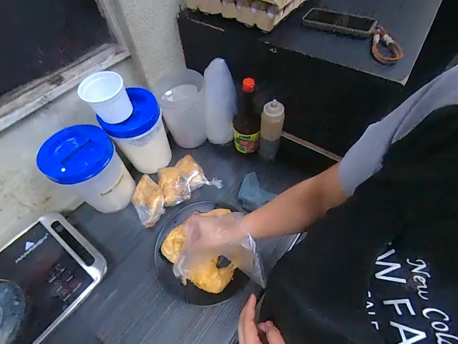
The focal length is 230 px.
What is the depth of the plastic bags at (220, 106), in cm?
70.9
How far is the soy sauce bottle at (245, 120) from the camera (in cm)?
71.3
